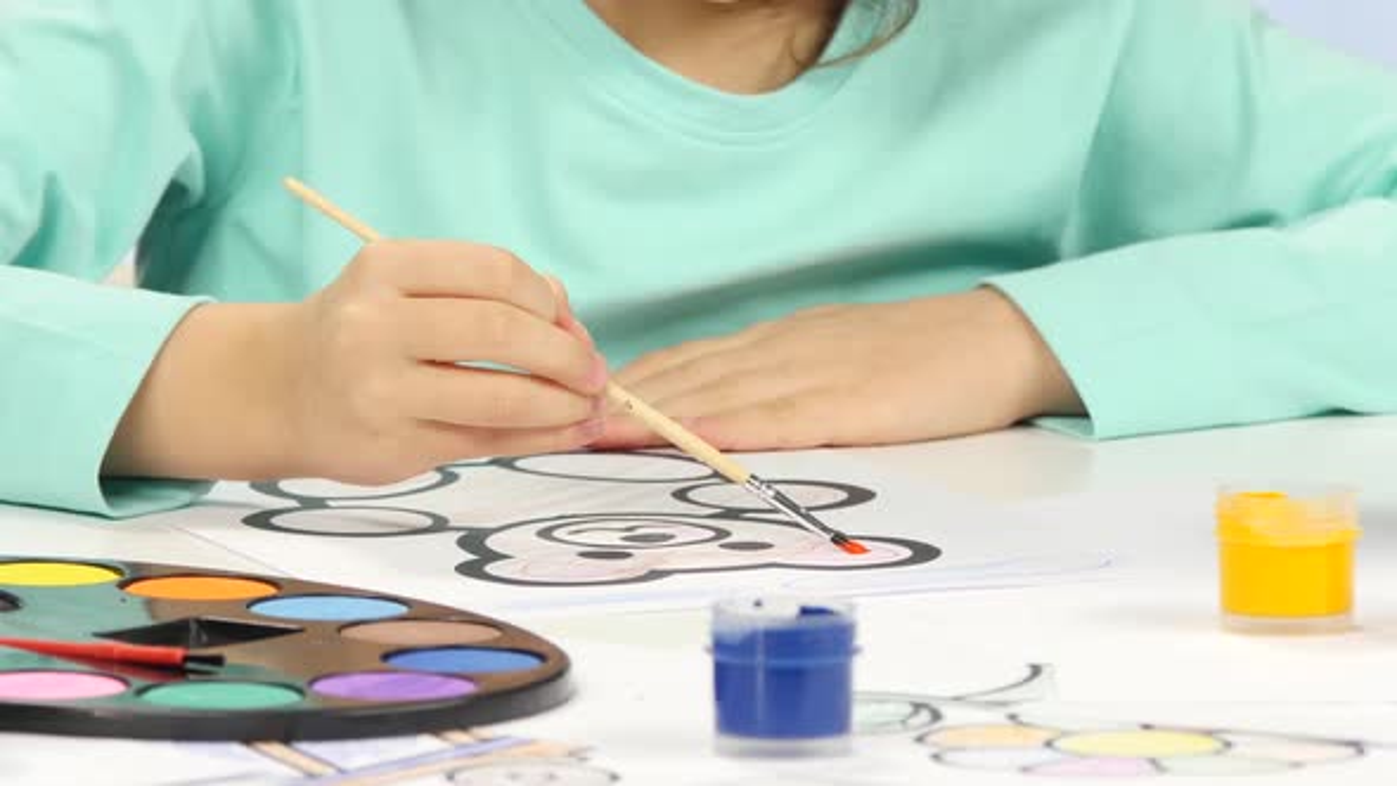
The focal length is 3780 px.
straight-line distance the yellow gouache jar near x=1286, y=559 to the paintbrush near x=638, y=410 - 202 mm
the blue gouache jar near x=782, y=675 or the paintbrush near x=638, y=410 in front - The blue gouache jar
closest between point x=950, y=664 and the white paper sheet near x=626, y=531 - Point x=950, y=664
